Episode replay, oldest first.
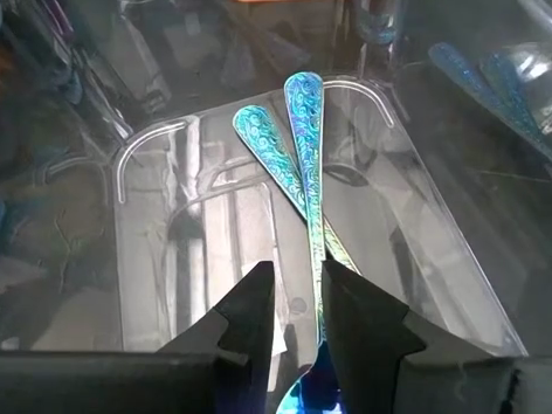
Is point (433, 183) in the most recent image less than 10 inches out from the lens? Yes.
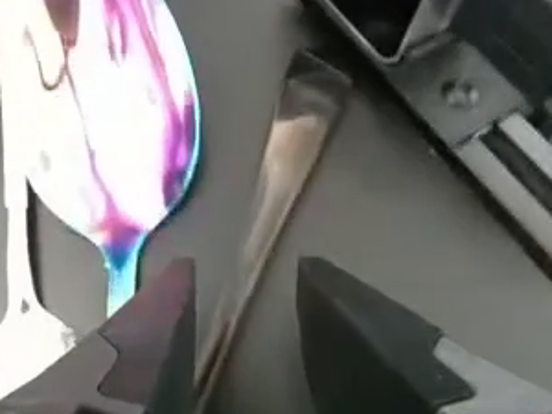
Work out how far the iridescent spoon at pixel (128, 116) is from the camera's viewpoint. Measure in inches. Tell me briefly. Roughly 5.2 inches from the viewpoint.
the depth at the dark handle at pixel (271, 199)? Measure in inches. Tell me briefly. About 5.5 inches.
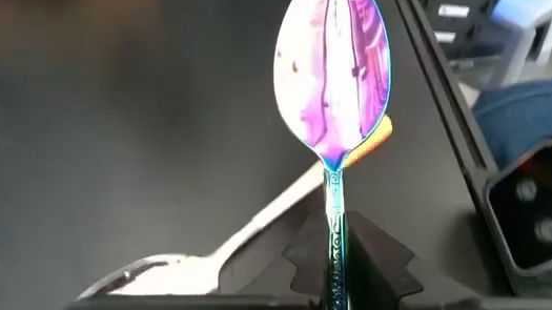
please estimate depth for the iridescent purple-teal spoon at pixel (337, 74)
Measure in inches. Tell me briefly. Somewhere near 4.0 inches.
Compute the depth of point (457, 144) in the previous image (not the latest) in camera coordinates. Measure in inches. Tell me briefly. 5.7 inches from the camera.
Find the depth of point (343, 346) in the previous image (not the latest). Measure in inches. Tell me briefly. Maybe 3.3 inches.
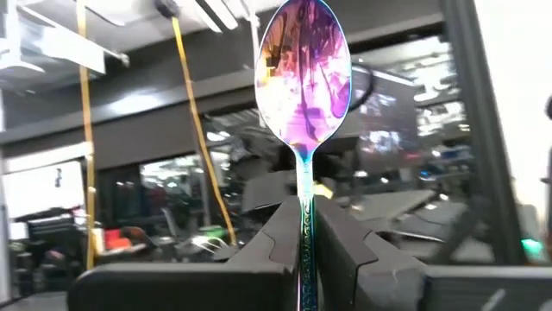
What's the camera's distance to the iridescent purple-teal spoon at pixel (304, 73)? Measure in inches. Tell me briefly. Looks like 4.0 inches.
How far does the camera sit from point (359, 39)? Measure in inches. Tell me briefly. 90.9 inches or so.
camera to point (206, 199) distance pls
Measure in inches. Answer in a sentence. Point (206, 199) sits about 124.6 inches away.
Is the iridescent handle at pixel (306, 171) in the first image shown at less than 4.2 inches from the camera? No.
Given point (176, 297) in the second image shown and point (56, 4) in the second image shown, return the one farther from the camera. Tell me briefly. point (56, 4) in the second image shown
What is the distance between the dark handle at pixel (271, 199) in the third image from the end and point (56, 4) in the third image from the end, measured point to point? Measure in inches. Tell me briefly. About 2.7 inches apart.
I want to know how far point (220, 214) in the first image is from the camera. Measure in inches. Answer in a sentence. That's 6.9 inches.
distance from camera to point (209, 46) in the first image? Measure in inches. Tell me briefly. 6.8 inches or so.
